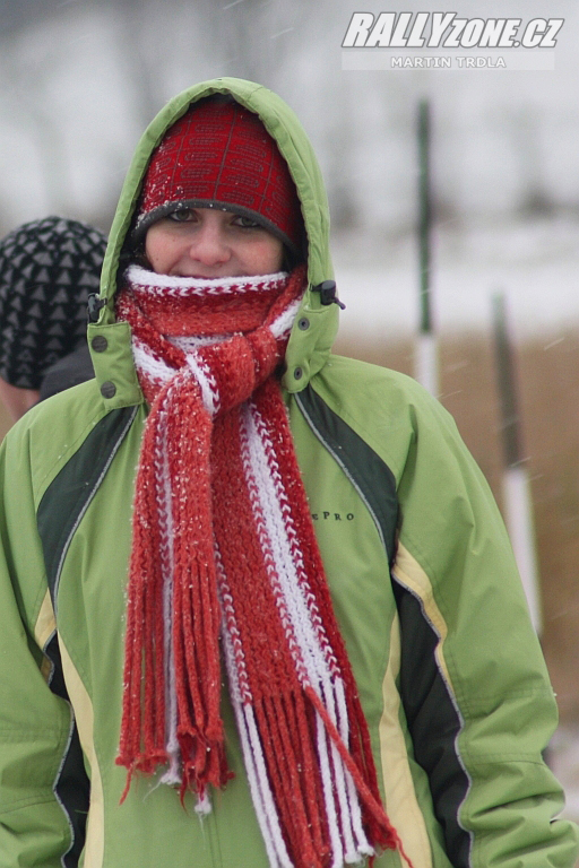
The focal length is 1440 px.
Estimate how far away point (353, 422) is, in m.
1.450
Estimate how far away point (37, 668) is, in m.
1.443
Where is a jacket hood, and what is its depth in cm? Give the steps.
Location: (314, 223)
Edge pixels: (136, 401), (281, 98)
Span in pixels = sqrt((281 - 136)^2 + (401 - 98)^2) = 336 px
Physical span: about 34.5 cm
Distance = focal length * physical span / span in pixels = 1440 * 34.5 / 336 = 147.9 cm
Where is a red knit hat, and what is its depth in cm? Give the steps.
Location: (223, 172)
Edge pixels: (155, 152), (295, 194)
Span in pixels = sqrt((295 - 155)^2 + (194 - 152)^2) = 146 px
Physical span: about 15.1 cm
Distance = focal length * physical span / span in pixels = 1440 * 15.1 / 146 = 148.9 cm
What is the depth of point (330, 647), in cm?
136.3
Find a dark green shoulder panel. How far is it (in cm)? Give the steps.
Location: (77, 488)
Edge pixels: (52, 601), (124, 407)
Span in pixels = sqrt((124 - 52)^2 + (601 - 407)^2) = 207 px
Physical span: about 20.6 cm
Distance = focal length * physical span / span in pixels = 1440 * 20.6 / 207 = 143.3 cm
